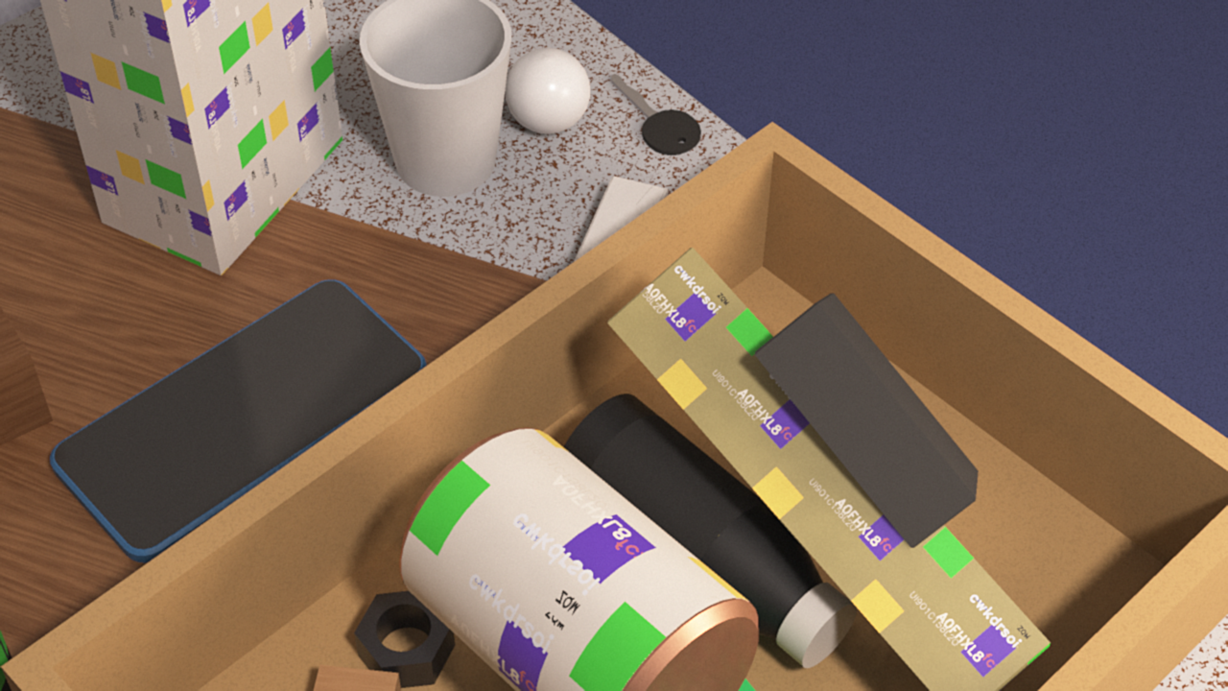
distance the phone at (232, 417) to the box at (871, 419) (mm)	277
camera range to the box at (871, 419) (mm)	703
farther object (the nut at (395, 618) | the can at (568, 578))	nut
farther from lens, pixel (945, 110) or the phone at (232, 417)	pixel (945, 110)
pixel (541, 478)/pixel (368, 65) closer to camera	pixel (541, 478)
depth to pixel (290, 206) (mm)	914
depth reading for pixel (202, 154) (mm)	833
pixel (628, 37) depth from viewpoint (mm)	2057
